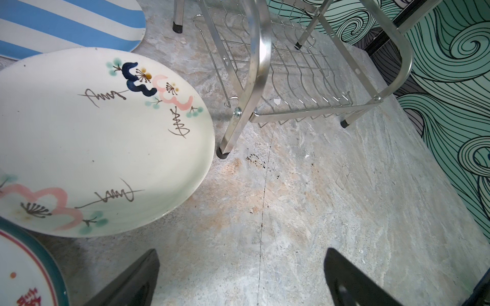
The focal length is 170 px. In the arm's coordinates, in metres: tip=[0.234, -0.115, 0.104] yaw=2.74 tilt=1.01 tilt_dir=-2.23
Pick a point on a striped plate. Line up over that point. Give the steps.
Striped plate: at (41, 26)
Spot straight below the gripper: (203, 256)
Offset right in the picture ≈ -0.212 m
Offset up in the picture ≈ 0.224 m
Picture right, in the arm's axes = (cos(yaw), sin(yaw)) = (cos(2.74), sin(2.74)) = (-0.920, 0.391)
Picture up, in the arm's axes = (-sin(yaw), cos(yaw)) = (-0.391, -0.920)
Move = offset right × picture right + offset up × picture up = -0.212 × (-0.920, 0.391) + 0.224 × (-0.391, -0.920) = (0.107, -0.289) m
Target = tip + move = (0.234, -0.115) + (0.107, -0.289) = (0.341, -0.404) m
Length of the move = √(0.107² + (-0.289)²) = 0.308 m
Already lined up (within 0.02 m)? 0.308 ≥ 0.02, so no
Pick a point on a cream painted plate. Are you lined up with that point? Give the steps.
Cream painted plate: at (108, 133)
Spot straight below the gripper: (203, 256)
Offset right in the picture ≈ -0.113 m
Offset up in the picture ≈ 0.108 m
Picture right, in the arm's axes = (cos(yaw), sin(yaw)) = (cos(2.74), sin(2.74)) = (-0.920, 0.391)
Picture up, in the arm's axes = (-sin(yaw), cos(yaw)) = (-0.391, -0.920)
Move = offset right × picture right + offset up × picture up = -0.113 × (-0.920, 0.391) + 0.108 × (-0.391, -0.920) = (0.062, -0.144) m
Target = tip + move = (0.234, -0.115) + (0.062, -0.144) = (0.296, -0.259) m
Length of the move = √(0.062² + (-0.144)²) = 0.157 m
Lined up (within 0.02 m)? 0.157 ≥ 0.02, so no
